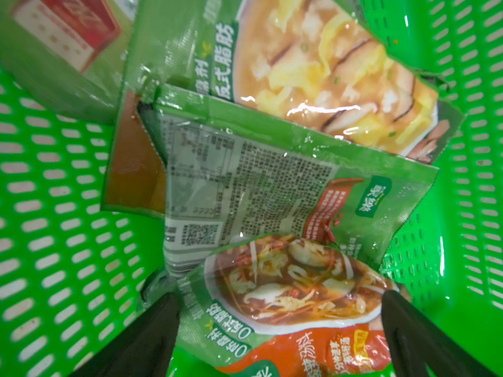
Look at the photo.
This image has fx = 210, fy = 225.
the green basket @ [486, 254] lateral offset from the jaws - right by 13 centimetres
the packet @ [281, 312] range from camera - 10 centimetres
forward gap from fingertips along the gripper's pointing direction to the green basket @ [486, 254] - 4 centimetres
